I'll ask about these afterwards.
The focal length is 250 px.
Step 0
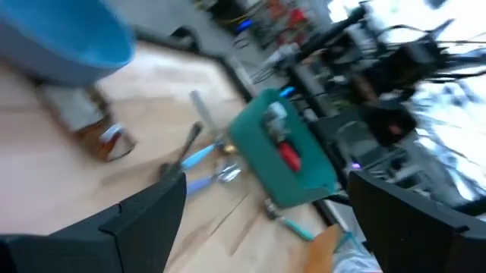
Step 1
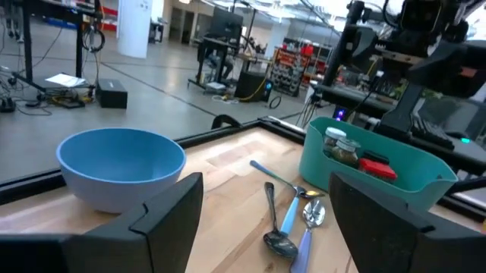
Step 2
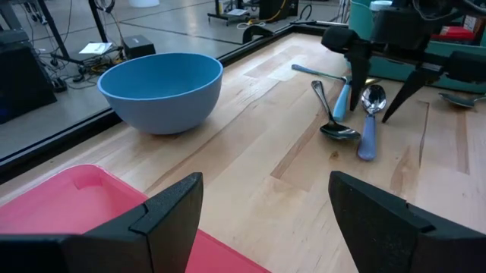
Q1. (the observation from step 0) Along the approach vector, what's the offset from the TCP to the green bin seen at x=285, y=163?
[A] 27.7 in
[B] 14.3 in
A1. B

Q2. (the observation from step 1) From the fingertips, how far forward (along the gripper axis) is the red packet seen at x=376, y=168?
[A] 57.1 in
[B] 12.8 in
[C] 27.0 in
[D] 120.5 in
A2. B

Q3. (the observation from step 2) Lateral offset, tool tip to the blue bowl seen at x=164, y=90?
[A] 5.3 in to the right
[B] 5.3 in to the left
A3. B

